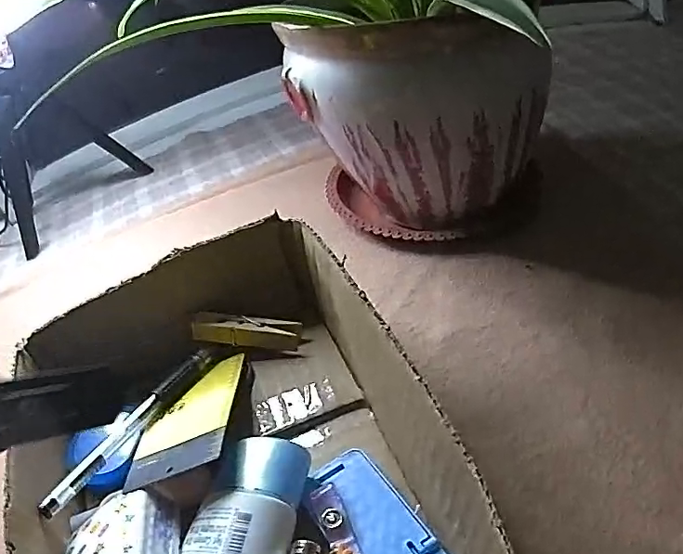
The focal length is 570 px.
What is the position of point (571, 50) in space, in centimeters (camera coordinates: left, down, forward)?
(-27.4, -28.3, 60.9)

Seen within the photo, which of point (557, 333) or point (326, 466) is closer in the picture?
point (326, 466)

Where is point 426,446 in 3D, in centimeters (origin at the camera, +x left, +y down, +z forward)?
(-3.3, 6.1, 20.4)

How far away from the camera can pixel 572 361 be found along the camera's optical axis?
27.6 centimetres

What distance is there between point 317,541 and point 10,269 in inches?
16.99

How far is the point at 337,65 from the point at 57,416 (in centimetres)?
22.2

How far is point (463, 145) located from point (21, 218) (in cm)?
39.7

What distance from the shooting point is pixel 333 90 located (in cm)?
29.7

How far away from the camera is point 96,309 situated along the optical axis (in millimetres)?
289

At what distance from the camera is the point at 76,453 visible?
0.257 metres

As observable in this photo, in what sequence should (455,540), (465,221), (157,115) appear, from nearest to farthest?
(455,540)
(465,221)
(157,115)

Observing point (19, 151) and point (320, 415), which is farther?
point (19, 151)

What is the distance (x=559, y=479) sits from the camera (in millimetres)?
228

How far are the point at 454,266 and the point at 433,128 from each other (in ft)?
0.293

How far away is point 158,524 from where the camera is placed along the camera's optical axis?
20.2 cm

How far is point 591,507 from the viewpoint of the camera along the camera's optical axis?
8.45 inches

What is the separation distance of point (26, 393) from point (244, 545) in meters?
0.105

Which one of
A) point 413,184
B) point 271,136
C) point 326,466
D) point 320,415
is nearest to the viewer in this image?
point 326,466

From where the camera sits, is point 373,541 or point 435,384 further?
point 435,384

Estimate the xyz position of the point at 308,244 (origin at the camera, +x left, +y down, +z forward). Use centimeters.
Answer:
(1.6, -1.7, 29.3)

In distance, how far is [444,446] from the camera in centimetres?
18.8

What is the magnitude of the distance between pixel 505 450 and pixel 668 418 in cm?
8.7

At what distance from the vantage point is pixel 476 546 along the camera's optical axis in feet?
0.574
